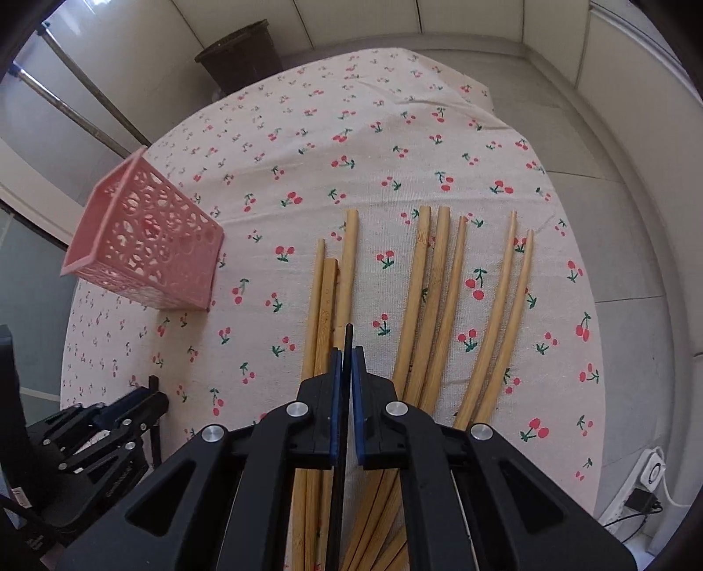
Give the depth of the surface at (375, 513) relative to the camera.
About 0.106 m.
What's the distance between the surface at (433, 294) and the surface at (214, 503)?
About 0.133 m.
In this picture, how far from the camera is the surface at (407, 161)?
About 0.178 m.
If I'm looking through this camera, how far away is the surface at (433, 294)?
About 0.139 m.
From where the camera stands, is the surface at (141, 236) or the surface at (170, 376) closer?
The surface at (141, 236).
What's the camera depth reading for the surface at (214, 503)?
About 0.046 m.
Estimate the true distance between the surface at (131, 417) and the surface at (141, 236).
About 0.121 m.
